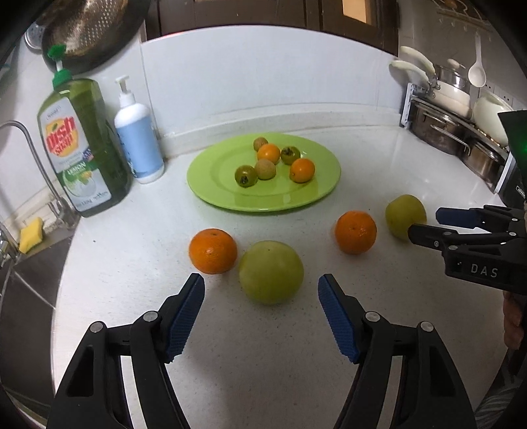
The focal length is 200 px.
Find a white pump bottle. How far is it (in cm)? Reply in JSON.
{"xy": [138, 139], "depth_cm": 24.4}
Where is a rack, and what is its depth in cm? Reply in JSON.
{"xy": [406, 105], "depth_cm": 44.1}
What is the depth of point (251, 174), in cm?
24.8
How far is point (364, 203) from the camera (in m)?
0.237
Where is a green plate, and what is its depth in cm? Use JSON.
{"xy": [211, 185], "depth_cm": 25.3}
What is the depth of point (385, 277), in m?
0.161
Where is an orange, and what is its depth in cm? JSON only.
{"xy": [213, 251], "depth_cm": 15.6}
